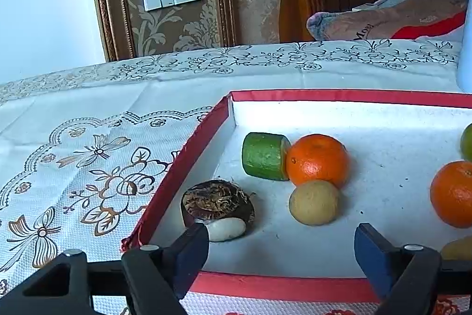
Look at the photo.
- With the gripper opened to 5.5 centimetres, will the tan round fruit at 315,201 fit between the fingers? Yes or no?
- Yes
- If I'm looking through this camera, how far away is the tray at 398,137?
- ~29.3 centimetres
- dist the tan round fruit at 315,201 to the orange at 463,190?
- ~9.0 centimetres
